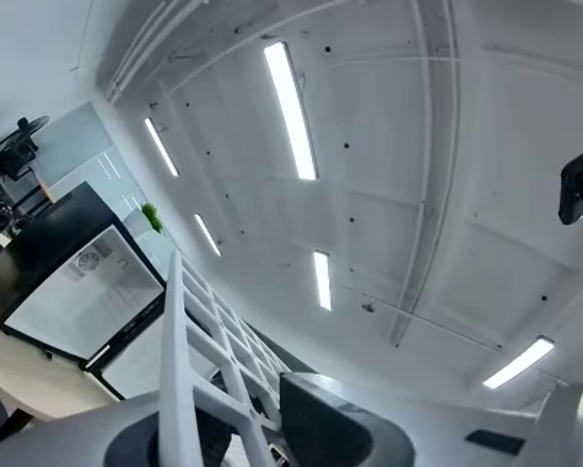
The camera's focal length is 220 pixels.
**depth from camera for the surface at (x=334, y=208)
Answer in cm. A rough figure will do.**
329 cm

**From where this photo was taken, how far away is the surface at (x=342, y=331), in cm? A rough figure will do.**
409 cm

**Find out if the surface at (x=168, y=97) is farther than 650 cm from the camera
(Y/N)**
N

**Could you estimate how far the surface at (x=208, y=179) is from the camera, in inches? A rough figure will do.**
183 in

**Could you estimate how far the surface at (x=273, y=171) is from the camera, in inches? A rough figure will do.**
142 in

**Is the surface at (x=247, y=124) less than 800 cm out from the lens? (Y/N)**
Y

